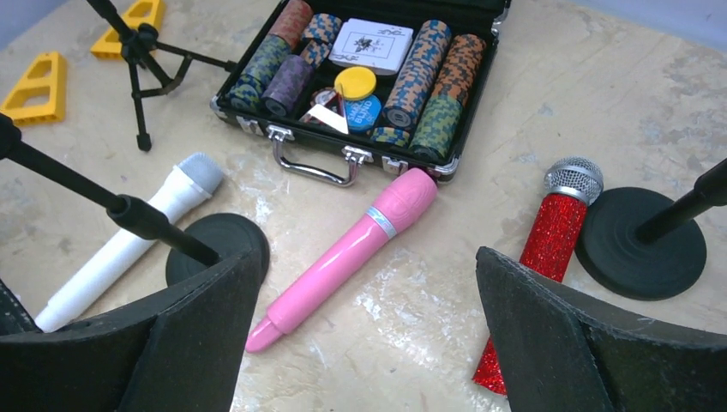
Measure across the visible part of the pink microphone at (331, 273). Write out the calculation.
Actual span ≈ 22.9 cm
Edges: (253, 352), (428, 177)
Span in the image = √((428 - 253)² + (352 - 177)²) = 247 px
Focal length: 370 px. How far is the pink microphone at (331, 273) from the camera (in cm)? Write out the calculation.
Distance = focal length × actual span / span in the image = 370 × 22.9 / 247 = 34.3 cm
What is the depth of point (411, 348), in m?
0.338
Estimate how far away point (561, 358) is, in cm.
8.5
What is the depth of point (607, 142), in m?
0.398
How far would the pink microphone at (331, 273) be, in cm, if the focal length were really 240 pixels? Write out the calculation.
Distance = focal length × actual span / span in the image = 240 × 22.9 / 247 = 22.3 cm
